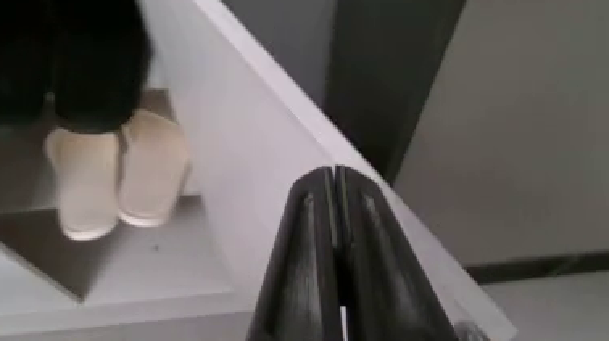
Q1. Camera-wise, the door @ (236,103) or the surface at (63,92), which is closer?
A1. door @ (236,103)

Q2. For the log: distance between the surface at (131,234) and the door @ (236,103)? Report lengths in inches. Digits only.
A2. 27.1

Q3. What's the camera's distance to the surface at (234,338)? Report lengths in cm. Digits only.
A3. 93.9

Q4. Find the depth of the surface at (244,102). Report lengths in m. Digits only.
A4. 0.247

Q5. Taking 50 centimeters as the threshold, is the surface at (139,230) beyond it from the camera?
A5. yes

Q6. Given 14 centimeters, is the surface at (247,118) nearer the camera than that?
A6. no

